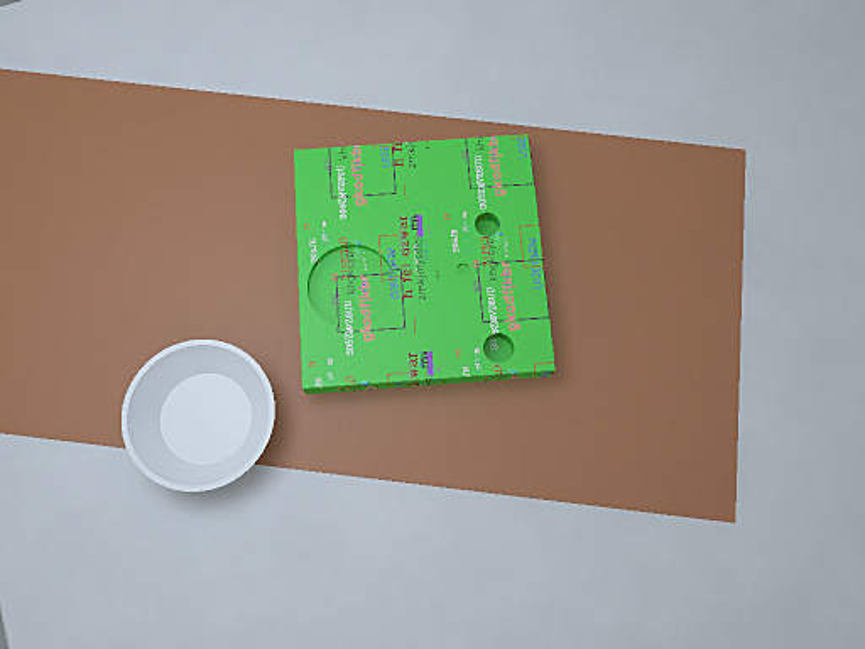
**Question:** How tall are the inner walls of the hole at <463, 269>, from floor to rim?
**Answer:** 3 millimetres.

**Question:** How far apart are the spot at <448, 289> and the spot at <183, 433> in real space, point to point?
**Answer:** 183 millimetres.

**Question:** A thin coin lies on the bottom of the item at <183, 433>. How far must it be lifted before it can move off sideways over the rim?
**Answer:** 18 millimetres.

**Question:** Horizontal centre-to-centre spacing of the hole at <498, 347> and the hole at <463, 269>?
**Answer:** 54 millimetres.

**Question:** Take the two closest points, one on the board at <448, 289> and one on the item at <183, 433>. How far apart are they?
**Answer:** 18 millimetres.

